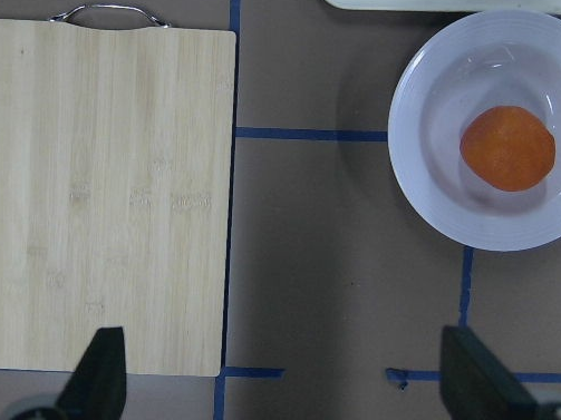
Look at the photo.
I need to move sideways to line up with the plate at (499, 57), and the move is 23 cm right.
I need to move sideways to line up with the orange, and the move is 21 cm right.
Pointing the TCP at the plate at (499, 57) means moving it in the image up.
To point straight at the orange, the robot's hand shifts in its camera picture up.
